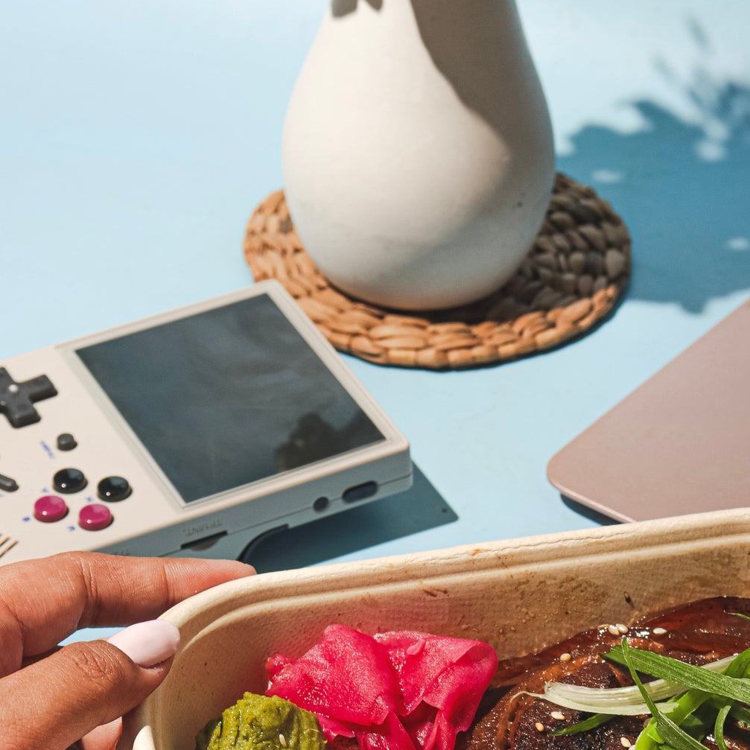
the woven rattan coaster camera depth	61.0 cm
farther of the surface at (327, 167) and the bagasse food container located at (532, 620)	the surface at (327, 167)
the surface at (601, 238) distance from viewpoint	64.1 cm
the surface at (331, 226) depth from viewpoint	58.0 cm
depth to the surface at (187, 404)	55.6 cm
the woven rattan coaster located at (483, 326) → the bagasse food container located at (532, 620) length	14.9 cm
